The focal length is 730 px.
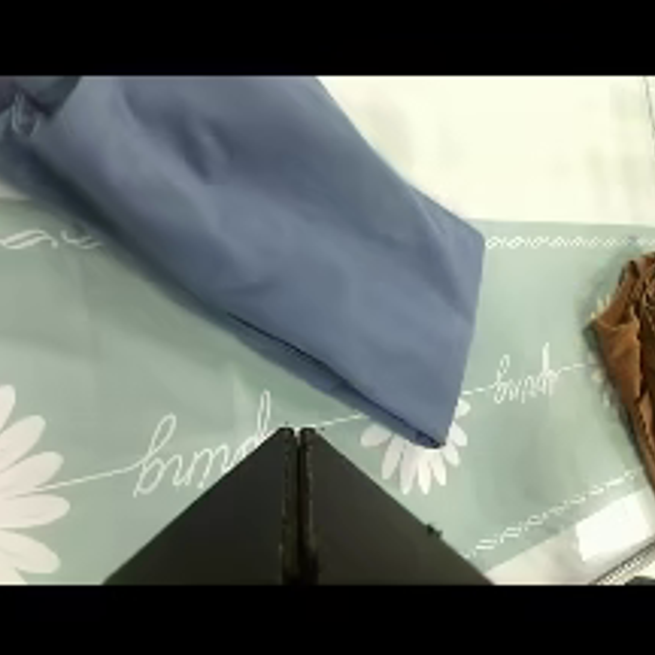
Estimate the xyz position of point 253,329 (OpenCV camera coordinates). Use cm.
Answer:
(-4.2, 0.1, 41.3)

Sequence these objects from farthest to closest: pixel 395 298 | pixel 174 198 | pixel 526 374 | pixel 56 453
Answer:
pixel 526 374 → pixel 395 298 → pixel 174 198 → pixel 56 453

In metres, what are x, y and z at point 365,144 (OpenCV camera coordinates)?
(0.023, -0.112, 0.449)

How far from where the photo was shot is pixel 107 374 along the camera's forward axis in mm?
347

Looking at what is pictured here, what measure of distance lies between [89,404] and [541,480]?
15.27 inches

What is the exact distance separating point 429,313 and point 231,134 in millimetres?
169

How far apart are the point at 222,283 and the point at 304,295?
5.0 centimetres

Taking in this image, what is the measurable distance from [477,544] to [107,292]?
0.322m

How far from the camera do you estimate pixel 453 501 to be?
509 mm

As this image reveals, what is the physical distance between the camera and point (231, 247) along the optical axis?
0.407m

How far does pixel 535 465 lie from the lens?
585 mm

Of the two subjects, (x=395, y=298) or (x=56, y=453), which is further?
(x=395, y=298)

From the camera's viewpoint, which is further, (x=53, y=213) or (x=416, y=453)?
(x=416, y=453)

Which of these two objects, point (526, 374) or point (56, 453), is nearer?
point (56, 453)

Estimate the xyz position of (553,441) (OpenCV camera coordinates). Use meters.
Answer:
(0.188, 0.095, 0.609)

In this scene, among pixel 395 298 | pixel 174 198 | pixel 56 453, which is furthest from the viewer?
pixel 395 298

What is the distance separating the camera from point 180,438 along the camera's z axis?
0.369 m

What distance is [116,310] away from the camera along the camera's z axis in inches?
14.02

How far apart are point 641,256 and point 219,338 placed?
0.553 meters

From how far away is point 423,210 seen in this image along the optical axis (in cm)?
47.9

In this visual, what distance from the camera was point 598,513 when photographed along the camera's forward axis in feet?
2.113

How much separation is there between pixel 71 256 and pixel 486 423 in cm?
33.4

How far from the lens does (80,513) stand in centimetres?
32.7
